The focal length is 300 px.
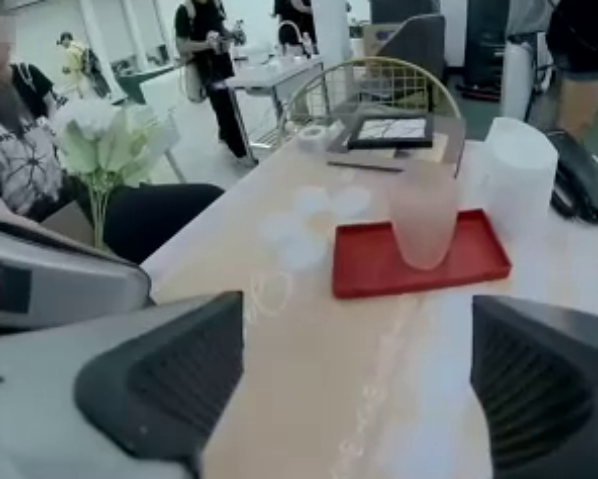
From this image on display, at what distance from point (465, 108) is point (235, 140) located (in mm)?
1853

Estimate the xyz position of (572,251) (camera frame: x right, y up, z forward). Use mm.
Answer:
(313, -37, 281)

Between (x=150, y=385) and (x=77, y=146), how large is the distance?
347 mm

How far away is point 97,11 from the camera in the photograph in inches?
148.69

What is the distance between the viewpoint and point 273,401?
0.927ft

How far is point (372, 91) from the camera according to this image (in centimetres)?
137.8

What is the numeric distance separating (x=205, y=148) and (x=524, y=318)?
2.86m

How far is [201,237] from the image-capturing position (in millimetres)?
479

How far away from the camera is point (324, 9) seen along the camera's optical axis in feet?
6.40

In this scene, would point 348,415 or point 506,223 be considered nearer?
point 348,415

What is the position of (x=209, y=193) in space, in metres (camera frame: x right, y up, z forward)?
(-0.236, 0.113, 0.797)

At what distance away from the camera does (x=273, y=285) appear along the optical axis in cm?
38.1

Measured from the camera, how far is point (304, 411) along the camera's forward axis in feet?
0.88

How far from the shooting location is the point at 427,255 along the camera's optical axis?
32.0 cm

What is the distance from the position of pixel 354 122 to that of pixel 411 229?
0.34m

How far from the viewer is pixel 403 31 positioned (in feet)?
3.60

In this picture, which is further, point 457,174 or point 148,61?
point 148,61

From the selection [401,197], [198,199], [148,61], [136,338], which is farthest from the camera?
[148,61]

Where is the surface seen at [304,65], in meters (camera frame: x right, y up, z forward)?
(0.004, 1.198, 1.899)

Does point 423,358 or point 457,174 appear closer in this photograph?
point 423,358

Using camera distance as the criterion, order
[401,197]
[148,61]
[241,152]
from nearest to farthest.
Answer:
[401,197]
[241,152]
[148,61]

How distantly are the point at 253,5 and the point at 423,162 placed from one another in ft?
16.10

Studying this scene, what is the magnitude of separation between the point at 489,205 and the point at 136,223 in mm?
739
